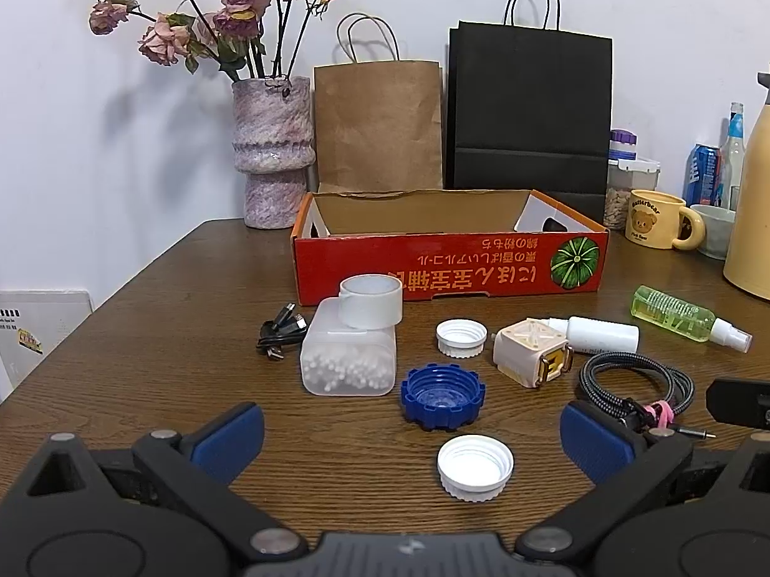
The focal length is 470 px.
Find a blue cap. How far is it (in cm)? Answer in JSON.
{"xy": [441, 396], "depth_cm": 30.0}
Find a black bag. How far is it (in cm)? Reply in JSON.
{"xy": [528, 112], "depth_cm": 66.3}
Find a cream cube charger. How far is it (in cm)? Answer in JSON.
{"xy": [531, 351], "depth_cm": 31.8}
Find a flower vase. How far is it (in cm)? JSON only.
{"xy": [274, 154], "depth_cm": 65.9}
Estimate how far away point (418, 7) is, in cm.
68.9
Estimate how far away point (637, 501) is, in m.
0.067
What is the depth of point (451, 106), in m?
0.698
